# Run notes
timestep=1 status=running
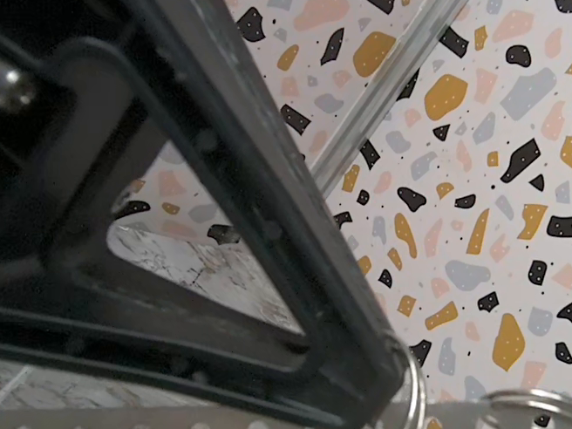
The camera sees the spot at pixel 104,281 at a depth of 11.1 centimetres.
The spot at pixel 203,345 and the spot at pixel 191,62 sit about 4.1 centimetres from each other.
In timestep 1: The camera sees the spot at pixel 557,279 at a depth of 63.1 centimetres.
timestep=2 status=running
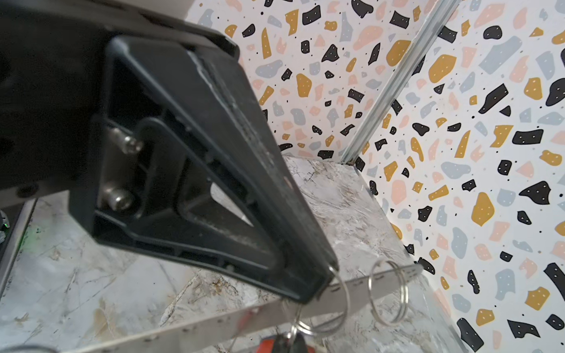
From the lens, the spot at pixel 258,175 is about 7.6 centimetres away.
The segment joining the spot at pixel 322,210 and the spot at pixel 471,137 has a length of 35.4 centimetres.
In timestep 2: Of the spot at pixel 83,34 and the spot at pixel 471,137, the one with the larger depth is the spot at pixel 471,137.
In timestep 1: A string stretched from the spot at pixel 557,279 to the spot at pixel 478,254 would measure 11.0 centimetres.
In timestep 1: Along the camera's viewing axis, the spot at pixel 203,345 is 9.9 centimetres out.
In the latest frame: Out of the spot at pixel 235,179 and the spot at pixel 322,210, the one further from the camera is the spot at pixel 322,210.
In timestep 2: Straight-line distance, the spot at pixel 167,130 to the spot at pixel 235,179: 2.1 centimetres.
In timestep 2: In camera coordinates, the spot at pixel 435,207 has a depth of 63.6 centimetres.
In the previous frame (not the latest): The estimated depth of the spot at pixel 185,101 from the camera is 8.7 centimetres.
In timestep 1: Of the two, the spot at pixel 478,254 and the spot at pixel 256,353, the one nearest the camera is the spot at pixel 256,353.
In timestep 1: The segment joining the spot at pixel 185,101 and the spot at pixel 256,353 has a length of 3.8 centimetres.
